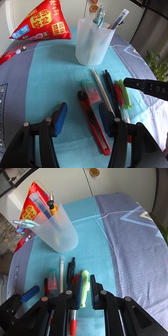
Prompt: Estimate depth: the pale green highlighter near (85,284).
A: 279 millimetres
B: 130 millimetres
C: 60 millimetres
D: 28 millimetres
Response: B: 130 millimetres

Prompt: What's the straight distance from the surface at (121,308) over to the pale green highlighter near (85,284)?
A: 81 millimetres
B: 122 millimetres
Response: A: 81 millimetres

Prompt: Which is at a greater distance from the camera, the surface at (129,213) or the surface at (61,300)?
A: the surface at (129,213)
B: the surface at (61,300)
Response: A: the surface at (129,213)

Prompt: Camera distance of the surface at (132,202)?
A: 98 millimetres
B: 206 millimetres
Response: B: 206 millimetres

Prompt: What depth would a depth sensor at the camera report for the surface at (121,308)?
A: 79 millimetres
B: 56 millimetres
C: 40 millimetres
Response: B: 56 millimetres

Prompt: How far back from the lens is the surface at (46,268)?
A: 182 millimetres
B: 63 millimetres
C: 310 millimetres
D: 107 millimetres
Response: A: 182 millimetres

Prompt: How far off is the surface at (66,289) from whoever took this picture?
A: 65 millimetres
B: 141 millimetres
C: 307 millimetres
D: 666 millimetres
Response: B: 141 millimetres

